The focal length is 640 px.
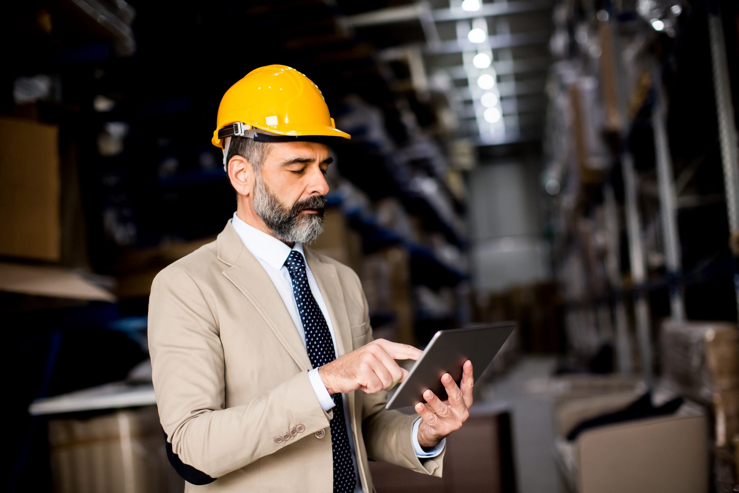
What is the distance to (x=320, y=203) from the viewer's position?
1641 mm

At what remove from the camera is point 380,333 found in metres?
5.95

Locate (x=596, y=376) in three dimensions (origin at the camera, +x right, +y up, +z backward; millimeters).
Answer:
(2034, -1165, -5754)

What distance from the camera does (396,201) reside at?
737 centimetres

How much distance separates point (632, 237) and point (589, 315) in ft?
16.9

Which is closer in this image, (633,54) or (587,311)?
(633,54)

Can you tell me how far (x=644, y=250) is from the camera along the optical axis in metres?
6.25

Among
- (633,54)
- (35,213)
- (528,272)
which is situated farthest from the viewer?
(528,272)

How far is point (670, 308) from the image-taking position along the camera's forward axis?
6785 millimetres

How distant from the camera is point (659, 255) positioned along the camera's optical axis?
17.5 feet

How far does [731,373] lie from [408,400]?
2.15 metres

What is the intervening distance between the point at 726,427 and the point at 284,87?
2471mm

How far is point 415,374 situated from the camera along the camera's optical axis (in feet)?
4.28

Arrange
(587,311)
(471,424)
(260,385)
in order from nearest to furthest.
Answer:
(260,385) < (471,424) < (587,311)

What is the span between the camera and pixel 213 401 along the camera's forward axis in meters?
1.38

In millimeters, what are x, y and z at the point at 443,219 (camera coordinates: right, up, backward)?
(1288, 465, -11141)

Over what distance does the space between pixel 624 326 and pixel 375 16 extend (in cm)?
403

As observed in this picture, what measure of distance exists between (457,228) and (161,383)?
13079mm

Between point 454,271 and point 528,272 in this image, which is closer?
point 454,271

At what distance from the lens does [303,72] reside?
508 centimetres

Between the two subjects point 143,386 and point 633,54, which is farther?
point 633,54

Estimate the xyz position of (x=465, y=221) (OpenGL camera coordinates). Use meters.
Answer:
(2.67, 0.71, -17.86)

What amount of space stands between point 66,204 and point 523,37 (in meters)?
10.7
